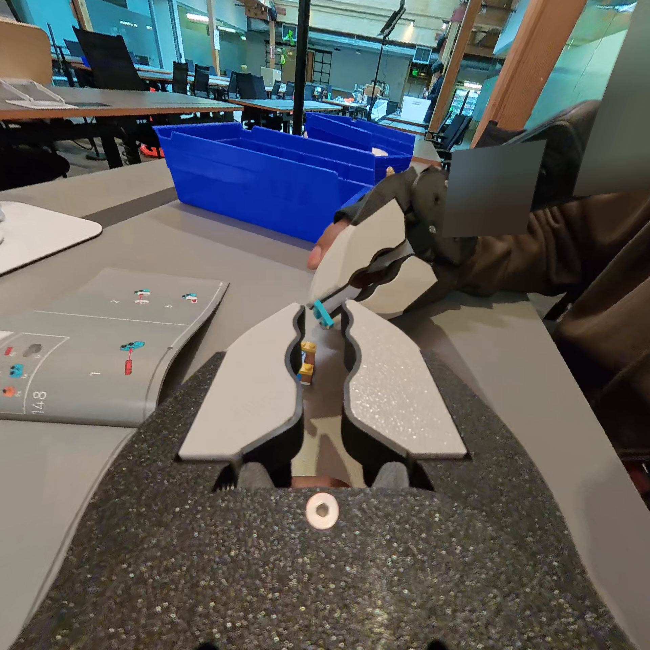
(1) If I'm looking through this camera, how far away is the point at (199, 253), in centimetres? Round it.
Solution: 34 centimetres
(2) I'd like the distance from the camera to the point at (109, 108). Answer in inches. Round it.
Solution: 59 inches
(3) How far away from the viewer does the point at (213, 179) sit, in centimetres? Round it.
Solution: 40 centimetres
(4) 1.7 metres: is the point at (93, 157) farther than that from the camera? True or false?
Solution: true
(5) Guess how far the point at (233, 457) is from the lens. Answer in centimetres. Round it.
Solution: 6 centimetres
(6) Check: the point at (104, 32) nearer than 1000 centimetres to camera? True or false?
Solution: true
